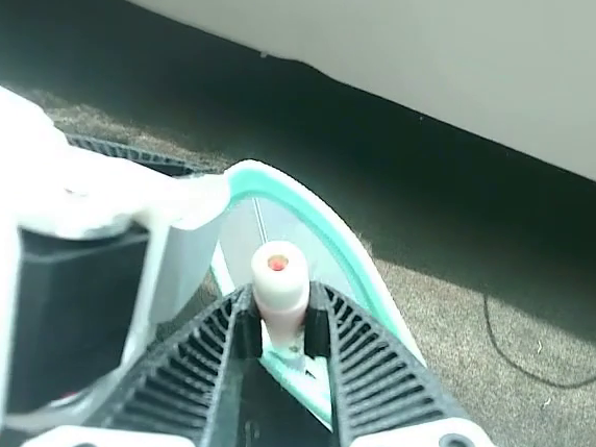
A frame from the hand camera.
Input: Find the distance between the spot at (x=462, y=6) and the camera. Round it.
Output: 34 cm or so.
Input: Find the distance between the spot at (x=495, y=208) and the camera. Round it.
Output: 40 cm or so.
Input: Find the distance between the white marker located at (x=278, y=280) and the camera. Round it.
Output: 12 cm or so.
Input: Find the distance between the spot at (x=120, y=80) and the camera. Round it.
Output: 50 cm or so.
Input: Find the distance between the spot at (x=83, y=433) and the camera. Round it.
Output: 7 cm or so.
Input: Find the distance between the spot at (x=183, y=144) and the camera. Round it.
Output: 45 cm or so.
